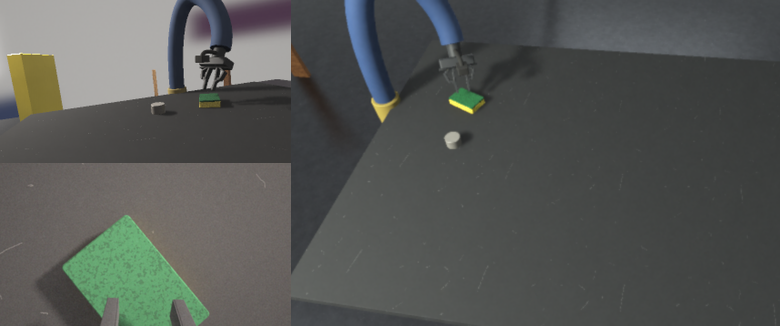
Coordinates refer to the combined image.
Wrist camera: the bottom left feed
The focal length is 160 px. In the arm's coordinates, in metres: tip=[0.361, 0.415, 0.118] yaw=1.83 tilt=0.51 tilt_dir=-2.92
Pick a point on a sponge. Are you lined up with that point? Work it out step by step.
Sponge: at (135, 287)
Going straight down, the gripper lands at: (141, 295)
Gap right in the image ≈ -0.004 m
Gap up in the image ≈ 0.006 m
Image right, in the arm's axes = (cos(yaw), sin(yaw)) = (cos(1.83), sin(1.83)) = (-0.256, 0.967)
Image up, in the arm's axes = (-sin(yaw), cos(yaw)) = (-0.967, -0.256)
Move = gap right × image right + gap up × image up = -0.004 × (-0.256, 0.967) + 0.006 × (-0.967, -0.256) = (-0.005, -0.005) m
Target = tip + move = (0.361, 0.415) + (-0.005, -0.005) = (0.356, 0.410) m
Distance to move = √((-0.005)² + (-0.005)²) = 0.007 m
Lined up (within 0.02 m)? 0.007 < 0.02, so yes
